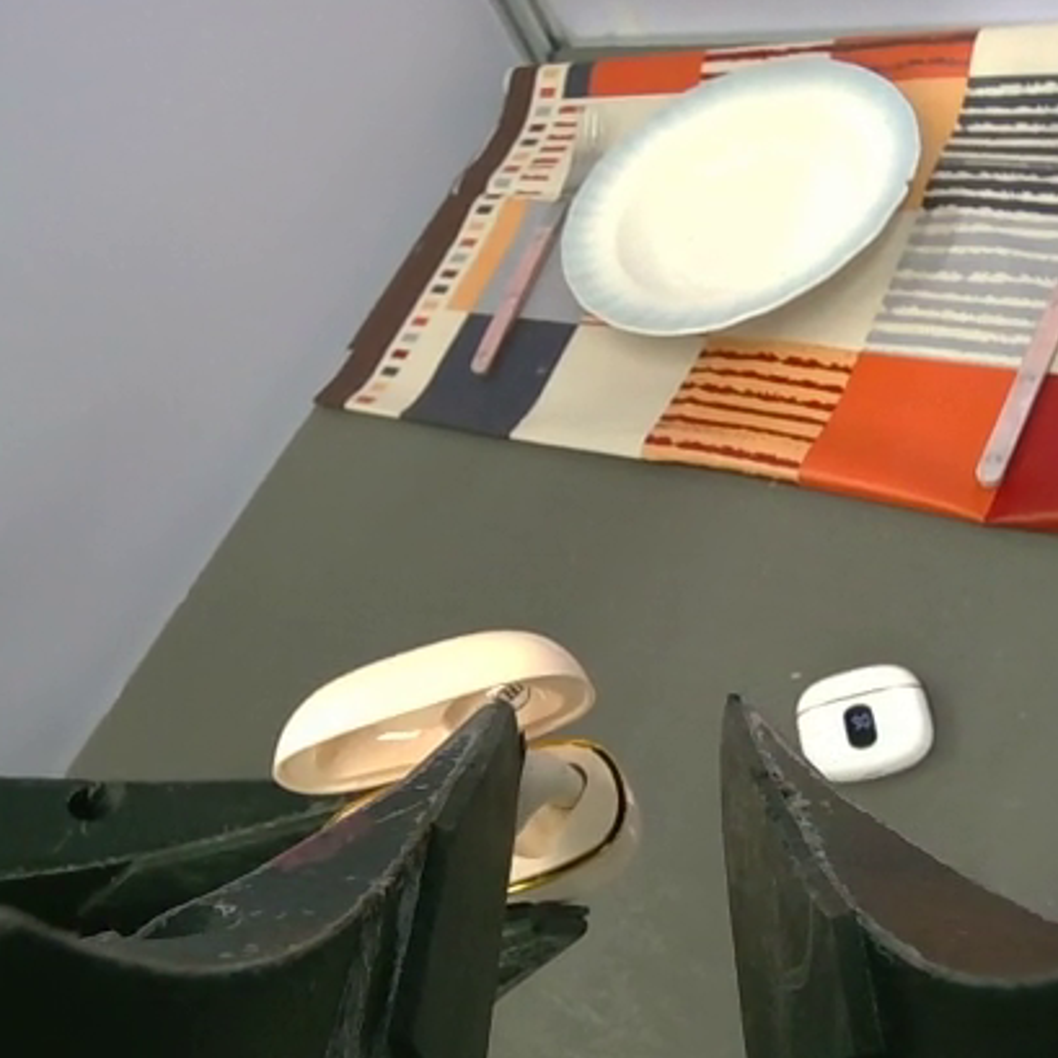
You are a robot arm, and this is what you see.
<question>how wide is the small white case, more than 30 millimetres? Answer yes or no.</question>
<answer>yes</answer>
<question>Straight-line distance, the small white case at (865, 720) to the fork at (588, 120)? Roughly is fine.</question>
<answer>Roughly 504 millimetres.</answer>
